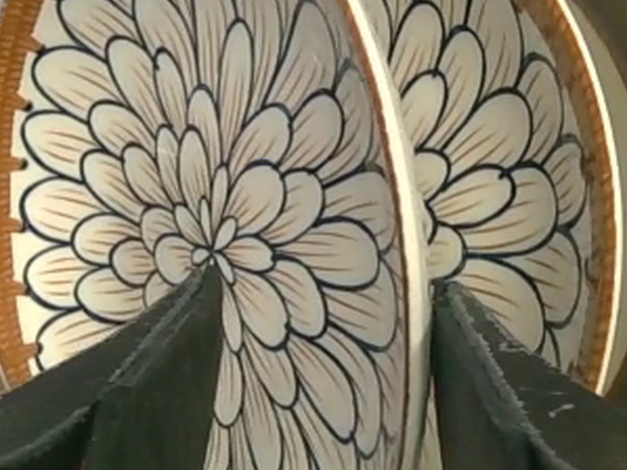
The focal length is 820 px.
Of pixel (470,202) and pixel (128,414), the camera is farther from pixel (470,202).
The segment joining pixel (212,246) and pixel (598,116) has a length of 10.5 centimetres.
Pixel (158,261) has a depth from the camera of 24.0 centimetres.
